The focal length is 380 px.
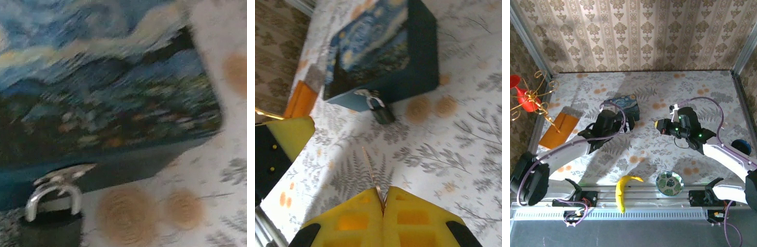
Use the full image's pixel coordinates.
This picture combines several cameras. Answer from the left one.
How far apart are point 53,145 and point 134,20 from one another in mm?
85

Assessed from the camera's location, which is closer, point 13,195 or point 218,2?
point 13,195

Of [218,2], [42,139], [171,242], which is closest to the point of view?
[42,139]

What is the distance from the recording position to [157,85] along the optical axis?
0.615ft

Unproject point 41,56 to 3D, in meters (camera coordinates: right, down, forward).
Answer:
(-0.036, -0.029, 0.170)

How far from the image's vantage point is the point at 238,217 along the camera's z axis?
26.2 centimetres

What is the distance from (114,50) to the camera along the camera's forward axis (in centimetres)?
18.7

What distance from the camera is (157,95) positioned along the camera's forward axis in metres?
0.185

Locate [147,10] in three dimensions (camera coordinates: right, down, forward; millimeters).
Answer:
(13, -60, 208)

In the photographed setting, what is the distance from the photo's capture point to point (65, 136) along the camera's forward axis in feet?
0.516

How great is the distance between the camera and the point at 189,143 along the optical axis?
7.41 inches

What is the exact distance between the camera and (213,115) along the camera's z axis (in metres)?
0.192

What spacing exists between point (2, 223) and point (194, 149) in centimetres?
14.1

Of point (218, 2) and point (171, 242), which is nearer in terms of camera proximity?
point (171, 242)

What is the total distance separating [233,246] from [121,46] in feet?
0.513

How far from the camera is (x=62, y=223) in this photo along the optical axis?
0.186 m

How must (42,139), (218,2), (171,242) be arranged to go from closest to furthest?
(42,139) < (171,242) < (218,2)

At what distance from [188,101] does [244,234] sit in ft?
0.407

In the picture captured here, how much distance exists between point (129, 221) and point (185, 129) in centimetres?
8.0

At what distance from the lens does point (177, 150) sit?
0.196 meters

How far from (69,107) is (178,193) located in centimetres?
12.0

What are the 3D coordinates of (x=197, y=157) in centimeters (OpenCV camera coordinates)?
(5.4, 2.5, 27.2)
